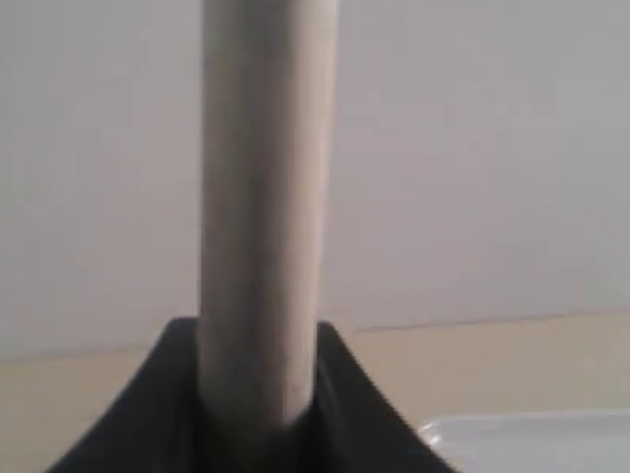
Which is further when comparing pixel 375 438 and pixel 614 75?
pixel 614 75

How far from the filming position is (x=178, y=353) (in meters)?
0.102

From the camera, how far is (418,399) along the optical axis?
2.014 feet

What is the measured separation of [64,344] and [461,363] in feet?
1.057

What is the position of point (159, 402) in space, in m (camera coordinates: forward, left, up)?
(0.089, 0.018, -0.019)

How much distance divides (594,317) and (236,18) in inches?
27.79

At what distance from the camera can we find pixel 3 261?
0.575 m

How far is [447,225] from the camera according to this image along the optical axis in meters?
0.653

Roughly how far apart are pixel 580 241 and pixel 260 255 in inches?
25.85

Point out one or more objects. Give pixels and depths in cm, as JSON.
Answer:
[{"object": "pale stick", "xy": [274, 111], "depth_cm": 7.3}]

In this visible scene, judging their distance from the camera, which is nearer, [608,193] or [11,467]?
[11,467]

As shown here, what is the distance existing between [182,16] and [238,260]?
456 millimetres

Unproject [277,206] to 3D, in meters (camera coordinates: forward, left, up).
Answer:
(0.077, 0.004, 0.003)

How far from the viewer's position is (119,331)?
0.637 metres

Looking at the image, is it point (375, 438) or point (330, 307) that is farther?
point (330, 307)

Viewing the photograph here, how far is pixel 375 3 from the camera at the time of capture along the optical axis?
53.4cm

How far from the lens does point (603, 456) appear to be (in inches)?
22.88

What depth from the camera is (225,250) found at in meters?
0.080
